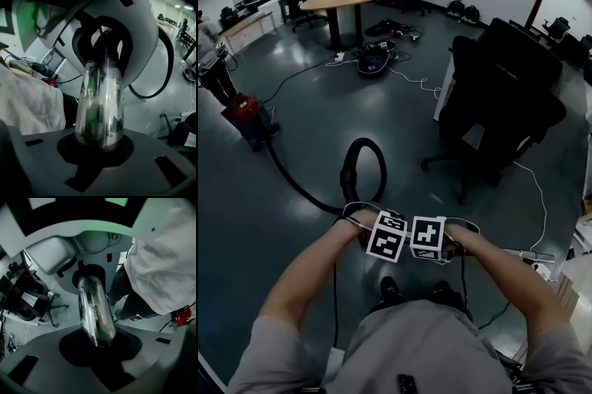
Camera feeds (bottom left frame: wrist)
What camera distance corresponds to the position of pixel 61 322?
0.872 meters

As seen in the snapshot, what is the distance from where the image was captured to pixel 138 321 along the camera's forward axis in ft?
2.725

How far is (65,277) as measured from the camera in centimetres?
9.6

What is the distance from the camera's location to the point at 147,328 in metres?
0.753

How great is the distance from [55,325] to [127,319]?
1.205 meters

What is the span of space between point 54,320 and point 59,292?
59.8 cm

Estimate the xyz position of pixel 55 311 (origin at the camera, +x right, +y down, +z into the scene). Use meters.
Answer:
(-0.815, 0.302, 0.963)

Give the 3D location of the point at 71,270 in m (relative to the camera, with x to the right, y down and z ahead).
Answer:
(-0.046, -0.045, 0.091)

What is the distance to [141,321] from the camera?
0.827m

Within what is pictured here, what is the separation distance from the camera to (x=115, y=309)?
3.152ft

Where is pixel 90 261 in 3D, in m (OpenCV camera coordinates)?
(-0.013, -0.058, 0.088)

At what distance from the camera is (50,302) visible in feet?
2.933

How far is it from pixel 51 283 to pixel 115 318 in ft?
5.754

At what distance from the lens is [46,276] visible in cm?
152.6

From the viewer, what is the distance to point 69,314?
938mm

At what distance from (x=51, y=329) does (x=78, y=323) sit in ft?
1.832
